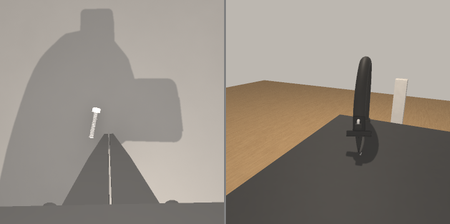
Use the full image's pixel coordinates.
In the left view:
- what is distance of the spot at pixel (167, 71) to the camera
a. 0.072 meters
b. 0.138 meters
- b. 0.138 meters
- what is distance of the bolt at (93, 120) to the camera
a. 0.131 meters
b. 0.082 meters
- a. 0.131 meters
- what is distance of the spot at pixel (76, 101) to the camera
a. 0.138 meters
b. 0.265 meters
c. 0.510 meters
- a. 0.138 meters
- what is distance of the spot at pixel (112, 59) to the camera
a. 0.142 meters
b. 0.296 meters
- a. 0.142 meters
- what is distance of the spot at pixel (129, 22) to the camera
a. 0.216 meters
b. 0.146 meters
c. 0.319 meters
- b. 0.146 meters
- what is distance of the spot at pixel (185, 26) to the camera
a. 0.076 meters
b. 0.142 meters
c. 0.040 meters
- b. 0.142 meters
